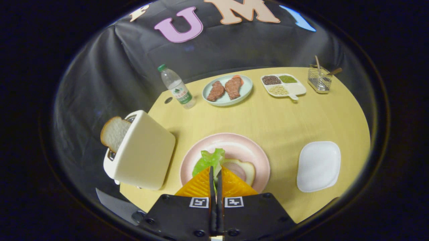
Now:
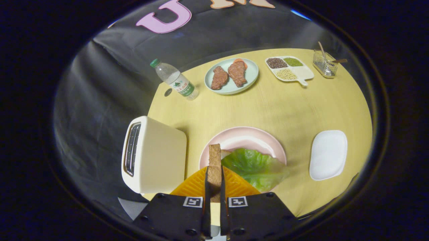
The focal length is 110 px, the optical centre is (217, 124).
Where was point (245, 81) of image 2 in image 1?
[238, 95]
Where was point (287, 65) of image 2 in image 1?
[281, 81]
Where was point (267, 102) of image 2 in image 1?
[257, 115]
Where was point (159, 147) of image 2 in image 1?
[147, 141]
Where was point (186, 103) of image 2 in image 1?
[182, 111]
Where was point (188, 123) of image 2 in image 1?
[180, 128]
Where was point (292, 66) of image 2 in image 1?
[285, 83]
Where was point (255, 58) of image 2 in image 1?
[252, 75]
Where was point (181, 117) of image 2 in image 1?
[174, 123]
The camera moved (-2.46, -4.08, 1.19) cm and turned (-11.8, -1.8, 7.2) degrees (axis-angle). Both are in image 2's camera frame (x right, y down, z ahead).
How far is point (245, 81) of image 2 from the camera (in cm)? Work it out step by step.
Match in image 1: (238, 95)
Lens distortion: too large to triangulate
Depth ≈ 33.1 cm
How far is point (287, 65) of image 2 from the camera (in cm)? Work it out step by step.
Match in image 1: (281, 81)
Lens distortion: too large to triangulate
Depth ≈ 28.7 cm
